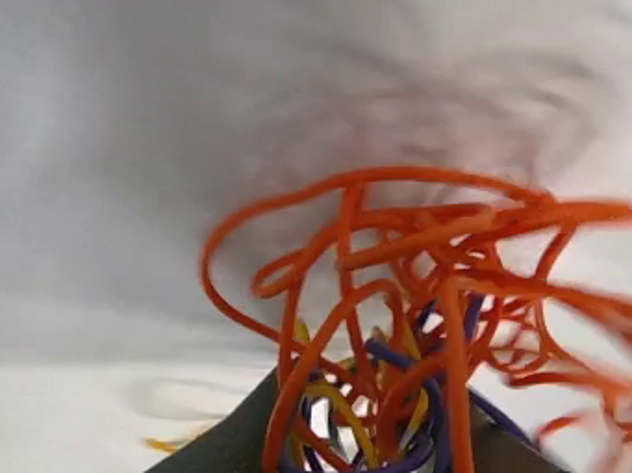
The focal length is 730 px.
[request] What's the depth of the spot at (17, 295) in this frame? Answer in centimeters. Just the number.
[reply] 12
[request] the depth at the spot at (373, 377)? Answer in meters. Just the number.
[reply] 0.12
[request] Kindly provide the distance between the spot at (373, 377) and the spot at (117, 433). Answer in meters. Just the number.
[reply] 0.07
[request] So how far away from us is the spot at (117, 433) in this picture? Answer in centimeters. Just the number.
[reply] 16
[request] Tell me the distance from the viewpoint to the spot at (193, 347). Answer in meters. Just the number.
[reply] 0.14
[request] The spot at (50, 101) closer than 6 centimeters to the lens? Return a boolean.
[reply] False
